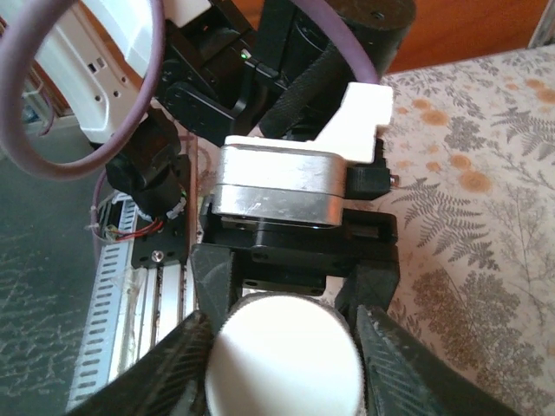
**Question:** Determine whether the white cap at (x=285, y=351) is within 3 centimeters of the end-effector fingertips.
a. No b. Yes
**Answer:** b. Yes

